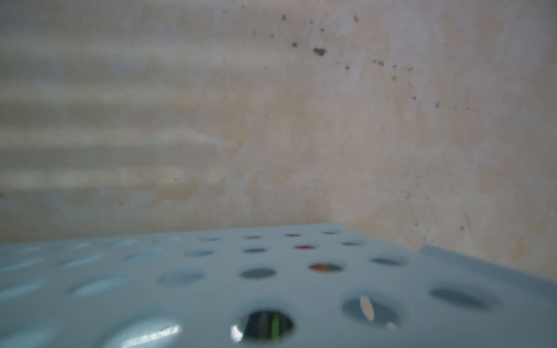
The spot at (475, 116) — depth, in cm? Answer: The camera is 10.2 cm from the spot at (475, 116).
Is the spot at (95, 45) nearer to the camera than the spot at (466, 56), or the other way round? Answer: Closer: the spot at (95, 45)
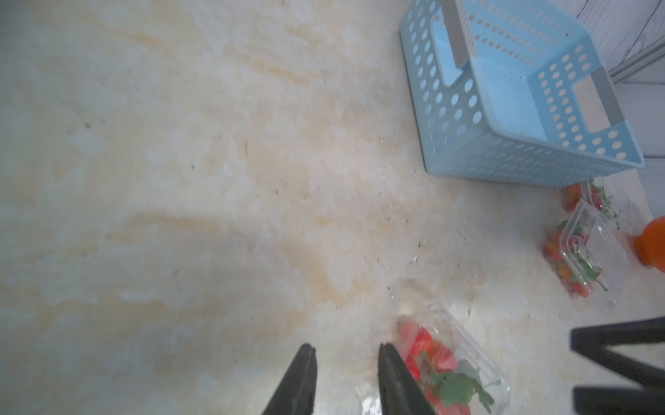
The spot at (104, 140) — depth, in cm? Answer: The camera is 14.2 cm from the spot at (104, 140).
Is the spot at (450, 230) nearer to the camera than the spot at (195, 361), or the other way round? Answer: Closer: the spot at (195, 361)
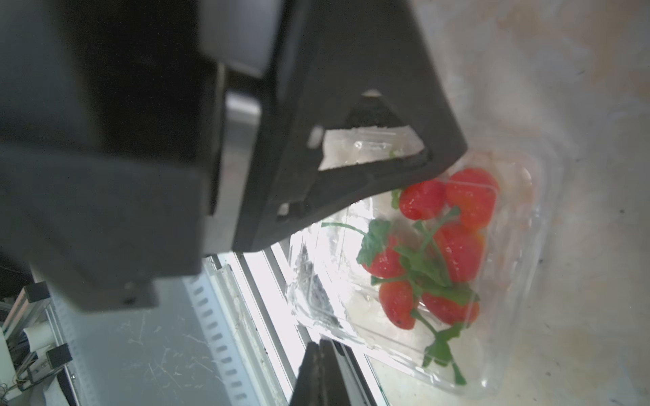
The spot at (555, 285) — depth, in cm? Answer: The camera is 10.3 cm from the spot at (555, 285).
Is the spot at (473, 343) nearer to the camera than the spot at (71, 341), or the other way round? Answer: Closer: the spot at (473, 343)
